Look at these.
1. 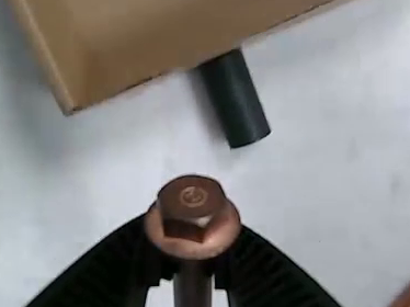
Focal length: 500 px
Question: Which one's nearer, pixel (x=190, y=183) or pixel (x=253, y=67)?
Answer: pixel (x=190, y=183)

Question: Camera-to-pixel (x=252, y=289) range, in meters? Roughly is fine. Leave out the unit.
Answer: 0.10

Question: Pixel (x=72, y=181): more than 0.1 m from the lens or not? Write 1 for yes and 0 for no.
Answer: 1

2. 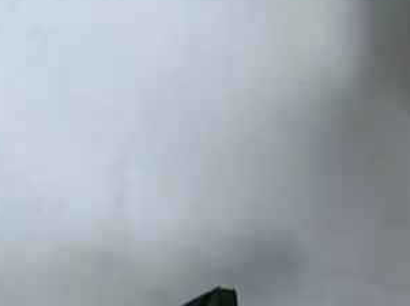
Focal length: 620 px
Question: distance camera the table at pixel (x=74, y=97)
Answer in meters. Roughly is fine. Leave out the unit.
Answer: 0.17

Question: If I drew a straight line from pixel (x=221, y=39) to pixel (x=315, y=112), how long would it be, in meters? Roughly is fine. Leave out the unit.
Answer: 0.03

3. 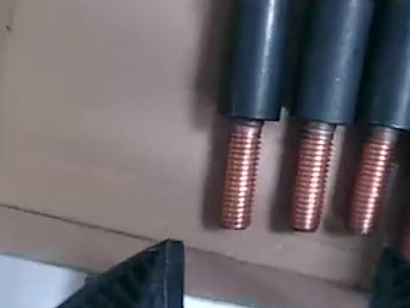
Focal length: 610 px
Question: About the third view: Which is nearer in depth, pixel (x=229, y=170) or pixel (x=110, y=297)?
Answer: pixel (x=110, y=297)

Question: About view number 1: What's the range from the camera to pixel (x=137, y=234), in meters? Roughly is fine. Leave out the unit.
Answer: 0.12

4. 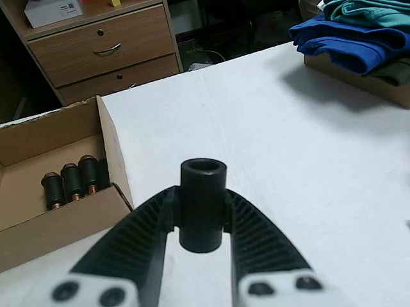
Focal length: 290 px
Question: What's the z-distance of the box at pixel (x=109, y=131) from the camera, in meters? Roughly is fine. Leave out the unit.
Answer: 0.30

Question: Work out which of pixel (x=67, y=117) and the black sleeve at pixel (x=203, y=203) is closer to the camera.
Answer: black sleeve at pixel (x=203, y=203)

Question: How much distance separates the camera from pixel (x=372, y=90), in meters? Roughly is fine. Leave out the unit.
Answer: 0.32

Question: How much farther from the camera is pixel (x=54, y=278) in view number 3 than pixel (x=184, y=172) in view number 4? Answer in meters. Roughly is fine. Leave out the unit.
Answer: 0.06

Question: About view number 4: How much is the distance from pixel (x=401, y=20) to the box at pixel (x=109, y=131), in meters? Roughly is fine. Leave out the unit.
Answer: 0.30

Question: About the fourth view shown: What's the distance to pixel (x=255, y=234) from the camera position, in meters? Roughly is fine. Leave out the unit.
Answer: 0.10

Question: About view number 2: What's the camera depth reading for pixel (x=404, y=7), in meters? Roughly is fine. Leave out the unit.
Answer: 0.20

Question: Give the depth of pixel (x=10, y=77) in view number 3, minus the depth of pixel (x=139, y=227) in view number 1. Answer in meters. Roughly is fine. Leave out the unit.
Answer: 0.06

